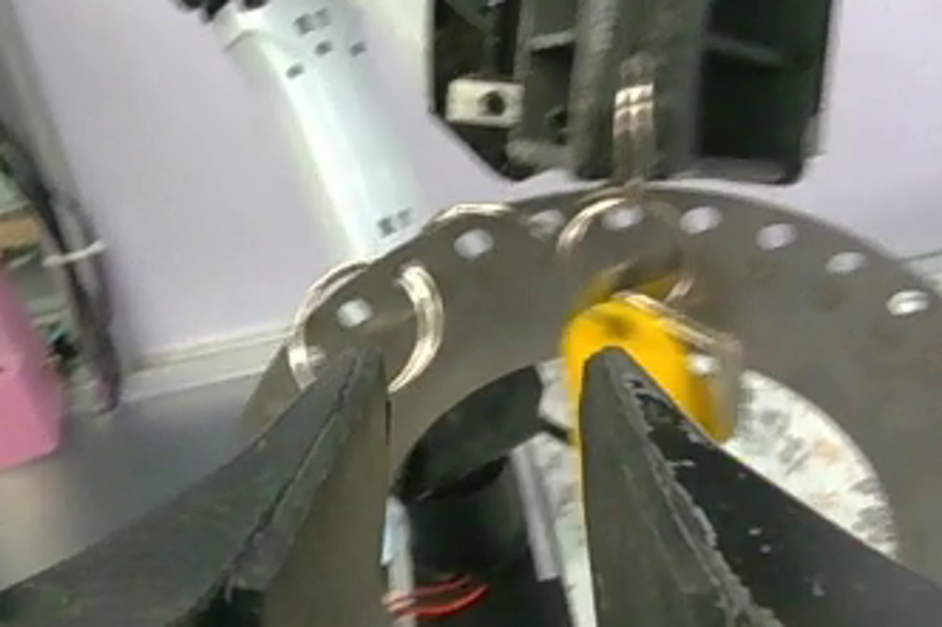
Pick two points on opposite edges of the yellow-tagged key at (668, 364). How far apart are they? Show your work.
Real size ≈ 2.7 cm
Edge pixels: (563, 341), (740, 381)
Apparent size = √((740 − 563)² + (381 − 341)²) = 181 px
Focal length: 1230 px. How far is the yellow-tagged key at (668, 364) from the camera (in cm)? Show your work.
Distance from the camera = focal length × real size / apparent size = 1230 × 2.7 / 181 = 18.3 cm
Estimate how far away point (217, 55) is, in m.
0.86
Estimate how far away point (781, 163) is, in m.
0.25
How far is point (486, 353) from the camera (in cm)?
18.8
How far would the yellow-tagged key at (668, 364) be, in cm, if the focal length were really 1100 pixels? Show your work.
Distance from the camera = focal length × real size / apparent size = 1100 × 2.7 / 181 = 16.4 cm
